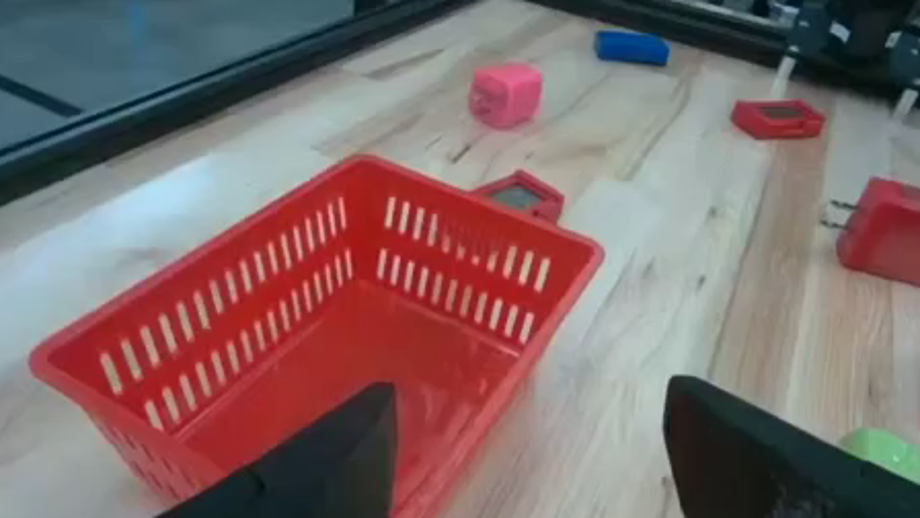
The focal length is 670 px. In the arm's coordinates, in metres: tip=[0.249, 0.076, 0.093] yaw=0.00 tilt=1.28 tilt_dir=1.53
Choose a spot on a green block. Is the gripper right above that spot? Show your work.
Green block: pixel (877, 445)
Where the gripper would land: below the image
Offset right in the image ≈ 0.139 m
Offset up in the image ≈ 0.076 m
Image right, in the arm's axes = (cos(yaw), sin(yaw)) = (cos(0.00), sin(0.00)) = (1.000, 0.000)
Image up, in the arm's axes = (-sin(yaw), cos(yaw)) = (0.000, 1.000)
Move = offset right × image right + offset up × image up = 0.139 × (1.000, 0.000) + 0.076 × (0.000, 1.000) = (0.139, 0.076) m
Target = tip + move = (0.249, 0.076) + (0.139, 0.076) = (0.388, 0.152) m
Length of the move = √(0.139² + 0.076²) = 0.158 m
Lined up (within 0.02 m)? 0.158 ≥ 0.02, so no
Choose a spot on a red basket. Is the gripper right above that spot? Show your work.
Red basket: pixel (385, 280)
Where the gripper would land: below the image
Offset right in the image ≈ -0.041 m
Offset up in the image ≈ 0.164 m
Image right, in the arm's axes = (cos(yaw), sin(yaw)) = (cos(0.00), sin(0.00)) = (1.000, 0.000)
Image up, in the arm's axes = (-sin(yaw), cos(yaw)) = (0.000, 1.000)
Move = offset right × image right + offset up × image up = -0.041 × (1.000, 0.000) + 0.164 × (0.000, 1.000) = (-0.041, 0.164) m
Target = tip + move = (0.249, 0.076) + (-0.041, 0.164) = (0.208, 0.240) m
Length of the move = √((-0.041)² + 0.164²) = 0.169 m
Lined up (within 0.02 m)? 0.169 ≥ 0.02, so no
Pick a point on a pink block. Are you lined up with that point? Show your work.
Pink block: pixel (508, 83)
Where the gripper would land: below the image
Offset right in the image ≈ 0.016 m
Offset up in the image ≈ 0.355 m
Image right, in the arm's axes = (cos(yaw), sin(yaw)) = (cos(0.00), sin(0.00)) = (1.000, 0.000)
Image up, in the arm's axes = (-sin(yaw), cos(yaw)) = (0.000, 1.000)
Move = offset right × image right + offset up × image up = 0.016 × (1.000, 0.000) + 0.355 × (0.000, 1.000) = (0.016, 0.355) m
Target = tip + move = (0.249, 0.076) + (0.016, 0.355) = (0.265, 0.431) m
Length of the move = √(0.016² + 0.355²) = 0.355 m
Lined up (within 0.02 m)? 0.355 ≥ 0.02, so no
